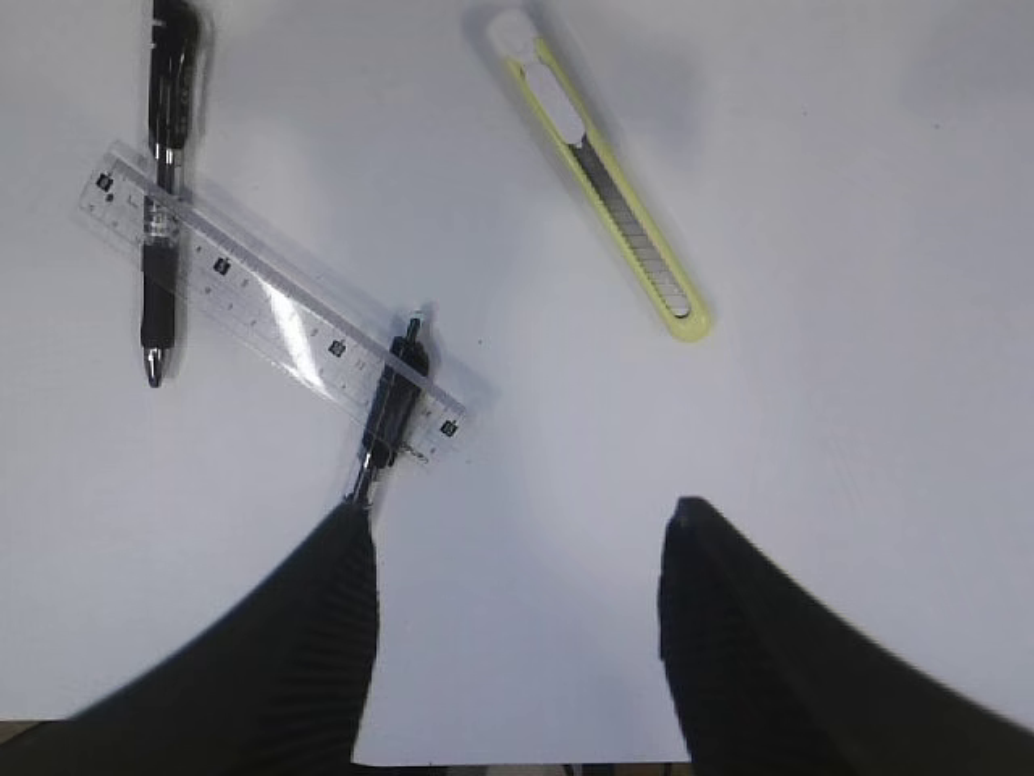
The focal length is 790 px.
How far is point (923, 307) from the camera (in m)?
0.277
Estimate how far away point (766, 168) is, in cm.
27.2
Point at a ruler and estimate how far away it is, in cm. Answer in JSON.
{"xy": [235, 278], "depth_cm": 28.6}
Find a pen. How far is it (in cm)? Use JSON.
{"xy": [155, 254], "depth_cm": 28.6}
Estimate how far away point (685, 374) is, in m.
0.289
